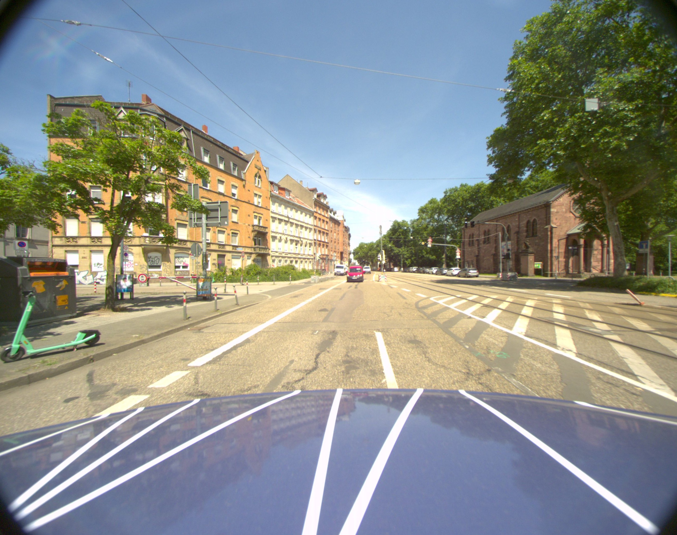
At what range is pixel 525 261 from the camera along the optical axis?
31.0 metres

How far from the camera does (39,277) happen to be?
638 cm

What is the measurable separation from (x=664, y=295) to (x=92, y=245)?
44.4 meters

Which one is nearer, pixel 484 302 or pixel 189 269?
pixel 484 302

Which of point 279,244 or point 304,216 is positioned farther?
point 304,216

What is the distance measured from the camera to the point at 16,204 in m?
6.56

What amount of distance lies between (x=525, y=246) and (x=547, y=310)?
33217 millimetres

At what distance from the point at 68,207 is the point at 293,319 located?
825 centimetres

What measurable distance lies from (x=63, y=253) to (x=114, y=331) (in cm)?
2844

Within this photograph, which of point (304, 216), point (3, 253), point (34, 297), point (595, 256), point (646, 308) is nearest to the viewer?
point (34, 297)

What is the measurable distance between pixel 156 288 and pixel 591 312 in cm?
2764

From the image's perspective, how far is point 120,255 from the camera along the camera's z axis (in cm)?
2445

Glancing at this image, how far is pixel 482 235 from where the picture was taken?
4383 centimetres

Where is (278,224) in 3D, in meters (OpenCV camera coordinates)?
(-11.23, -8.39, 43.52)

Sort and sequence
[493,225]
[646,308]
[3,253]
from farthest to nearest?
[493,225]
[3,253]
[646,308]

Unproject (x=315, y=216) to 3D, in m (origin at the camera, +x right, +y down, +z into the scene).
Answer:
(-5.79, -12.60, 56.00)

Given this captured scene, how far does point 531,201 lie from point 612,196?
1926cm

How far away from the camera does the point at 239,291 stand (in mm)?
17129

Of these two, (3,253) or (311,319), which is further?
(3,253)

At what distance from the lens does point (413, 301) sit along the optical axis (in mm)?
10259

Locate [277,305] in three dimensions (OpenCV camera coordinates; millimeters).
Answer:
(-2909, 1653, 11153)

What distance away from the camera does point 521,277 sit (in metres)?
26.4

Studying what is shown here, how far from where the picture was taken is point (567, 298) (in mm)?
10520
